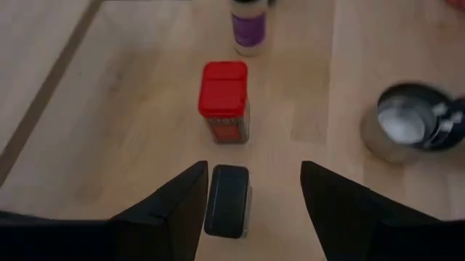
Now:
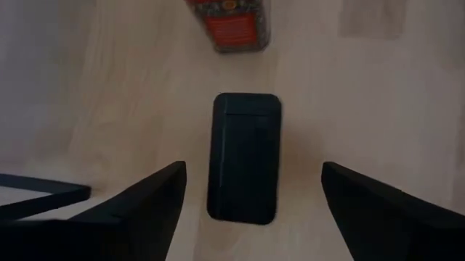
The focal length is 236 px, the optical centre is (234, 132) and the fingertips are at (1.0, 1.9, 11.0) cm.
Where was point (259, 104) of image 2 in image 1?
[238, 171]
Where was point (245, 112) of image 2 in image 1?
[230, 174]
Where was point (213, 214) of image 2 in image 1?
[207, 230]
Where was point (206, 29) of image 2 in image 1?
[211, 130]
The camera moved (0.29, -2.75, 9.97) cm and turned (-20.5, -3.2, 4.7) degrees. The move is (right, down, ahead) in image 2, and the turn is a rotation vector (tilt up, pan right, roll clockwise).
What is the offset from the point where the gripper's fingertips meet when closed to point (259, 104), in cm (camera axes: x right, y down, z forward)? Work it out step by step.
Match in image 1: (238, 171)
Lens distortion: small
With the camera's turn undone = (238, 171) rotated by (20.5, 3.2, -4.7) degrees = (251, 85)
Shift in y = 85 - 104 = -19 px
Pixels from centre = 85 - 132 = -47 px
Depth = (focal length · move down - pixels from centre · move ahead) / shift = (236 · (-2.75) - (-47) · 9.97) / (-19) = (-649 - (-468.59)) / (-19) = -180.41 / (-19) = 9.5 cm
Right of the camera = (x - centre x) · depth / focal length = (259 - 234) · 9.5 / 236 = 1.0 cm
Down from the camera = (y - centre y) · depth / focal length = (104 - 132) · 9.5 / 236 = -1.1 cm
Offset = (right, down, depth) - fingertips = (1.0, -1.1, 9.5) - (1.0, 1.9, 11.0) = (0.0, -3.0, -1.5) cm
Is that point where the fingertips would close? no
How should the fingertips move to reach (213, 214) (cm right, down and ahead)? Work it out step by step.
Match in image 1: (207, 230)
Lens distortion: small
With the camera's turn undone = (207, 230) rotated by (20.5, 3.2, -4.7) degrees = (226, 141)
Shift in y = 141 - 214 = -73 px
Pixels from centre = 141 - 132 = 9 px
Depth = (focal length · move down - pixels from centre · move ahead) / shift = (236 · (-2.75) - 9 · 9.97) / (-73) = (-649 - 89.73) / (-73) = -738.73 / (-73) = 10.1 cm
Right of the camera = (x - centre x) · depth / focal length = (213 - 234) · 10.1 / 236 = -0.9 cm
Down from the camera = (y - centre y) · depth / focal length = (214 - 132) · 10.1 / 236 = 3.5 cm
Offset = (right, down, depth) - fingertips = (-0.9, 3.5, 10.1) - (1.0, 1.9, 11.0) = (-1.9, 1.6, -0.9) cm
Is that point where the fingertips would close? maybe
